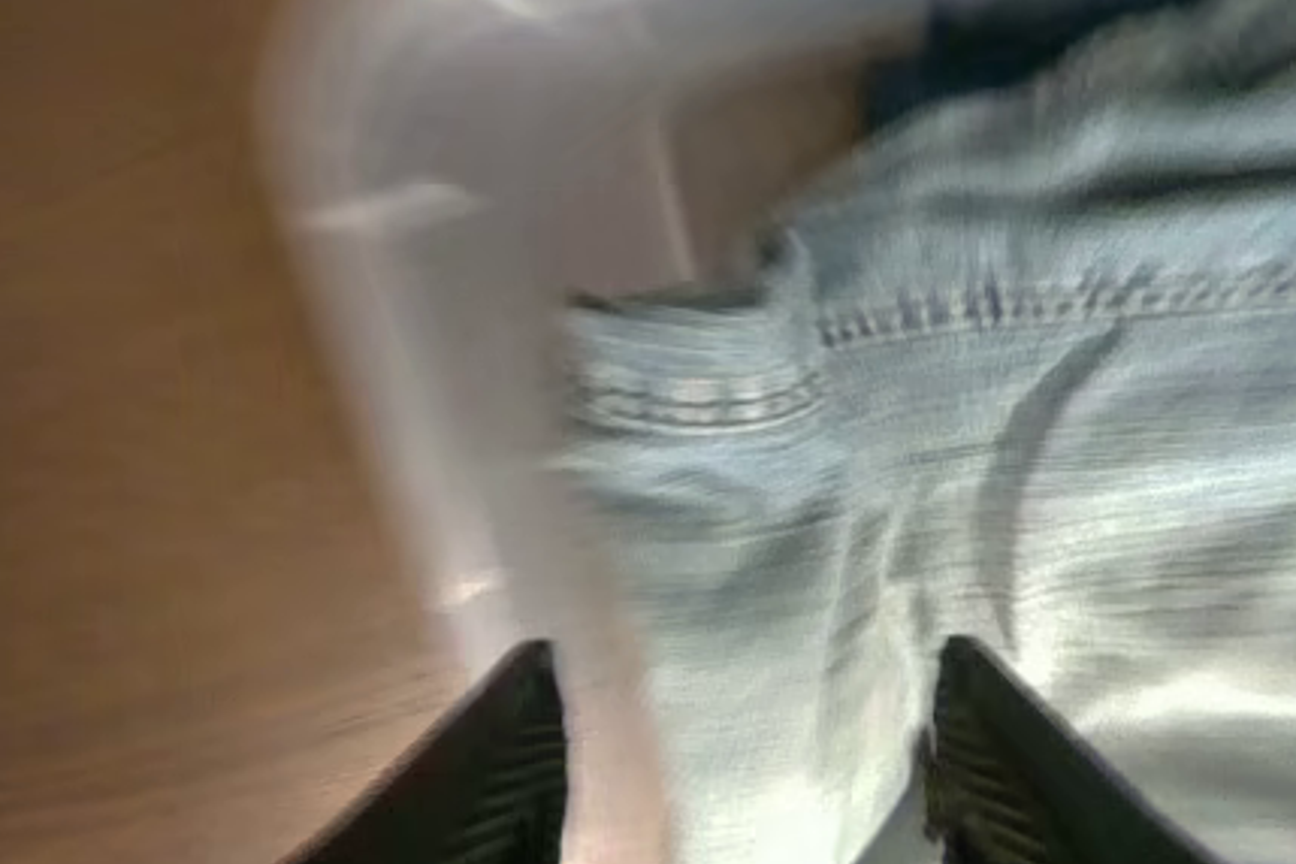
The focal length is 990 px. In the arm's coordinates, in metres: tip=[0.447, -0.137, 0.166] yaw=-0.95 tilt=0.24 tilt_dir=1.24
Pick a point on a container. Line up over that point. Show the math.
Container: pixel (394, 191)
Going straight down, the gripper lands at: (818, 435)
Offset right in the picture: about -0.128 m
Offset up in the picture: about 0.028 m
Picture right, in the arm's axes = (cos(yaw), sin(yaw)) = (cos(-0.95), sin(-0.95)) = (0.582, -0.813)
Picture up, in the arm's axes = (-sin(yaw), cos(yaw)) = (0.813, 0.582)
Move = offset right * picture right + offset up * picture up = -0.128 * (0.582, -0.813) + 0.028 * (0.813, 0.582) = (-0.052, 0.120) m
New position = tip + move = (0.447, -0.137) + (-0.052, 0.120) = (0.395, -0.017) m
Distance to move = sqrt((-0.052)^2 + 0.120^2) = 0.131 m
Lined up before the move (within 0.02 m)? 0.131 >= 0.02, so no
